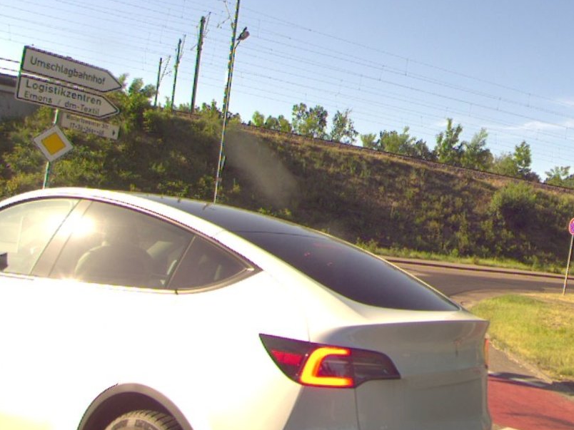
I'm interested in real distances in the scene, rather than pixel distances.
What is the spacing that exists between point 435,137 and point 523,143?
9059 millimetres

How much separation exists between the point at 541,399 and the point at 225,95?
37.7 meters

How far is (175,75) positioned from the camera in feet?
210

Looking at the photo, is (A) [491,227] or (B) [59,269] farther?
(A) [491,227]

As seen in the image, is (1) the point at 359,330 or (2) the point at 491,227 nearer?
(1) the point at 359,330

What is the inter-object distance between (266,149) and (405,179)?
9.62m

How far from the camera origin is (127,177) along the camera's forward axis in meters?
36.3

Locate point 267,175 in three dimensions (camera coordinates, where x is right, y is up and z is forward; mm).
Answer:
(-971, 2180, 41808)

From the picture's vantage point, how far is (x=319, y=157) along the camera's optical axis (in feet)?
150

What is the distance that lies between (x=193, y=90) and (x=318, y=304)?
5306cm

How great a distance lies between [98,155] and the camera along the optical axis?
3715cm

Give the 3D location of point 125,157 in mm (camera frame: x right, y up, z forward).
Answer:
(-8004, 2761, 38149)

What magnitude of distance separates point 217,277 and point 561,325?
1561cm

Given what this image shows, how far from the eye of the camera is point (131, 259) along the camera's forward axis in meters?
3.86

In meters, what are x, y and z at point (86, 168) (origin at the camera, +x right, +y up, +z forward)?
(-9.34, 2.07, 36.16)

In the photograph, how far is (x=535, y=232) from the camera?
153 ft

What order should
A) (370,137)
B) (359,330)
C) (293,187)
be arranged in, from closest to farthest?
(359,330), (293,187), (370,137)

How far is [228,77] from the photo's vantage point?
4445 cm

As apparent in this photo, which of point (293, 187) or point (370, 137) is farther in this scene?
point (370, 137)

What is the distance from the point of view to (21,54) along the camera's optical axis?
10765 mm

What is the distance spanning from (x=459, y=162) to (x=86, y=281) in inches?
2422

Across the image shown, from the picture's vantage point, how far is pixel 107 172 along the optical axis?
120 ft

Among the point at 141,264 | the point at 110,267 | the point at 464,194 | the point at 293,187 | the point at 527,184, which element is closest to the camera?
the point at 110,267
